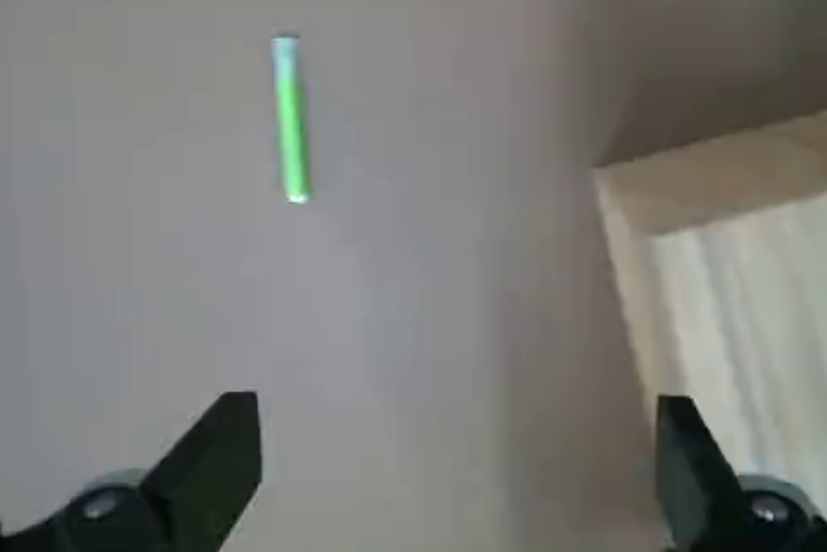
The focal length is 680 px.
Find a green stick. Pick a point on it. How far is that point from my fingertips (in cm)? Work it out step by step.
Where the fingertips would meet: pixel (461, 404), depth ≈ 15.6 cm
Green stick: pixel (289, 122), depth ≈ 54.5 cm
Ahead = object depth - fingertip depth = 54.5 - 15.6 = 38.9 cm
Right of the fingertips ≈ -15.9 cm
Down from the fingertips ≈ -10.1 cm
Distance = √(ahead² + right² + down²) = √(38.9² + (-15.9)² + (-10.1)²) = 43.2 cm
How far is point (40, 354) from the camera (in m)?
0.58
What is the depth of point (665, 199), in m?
0.41
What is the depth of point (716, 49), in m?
0.54
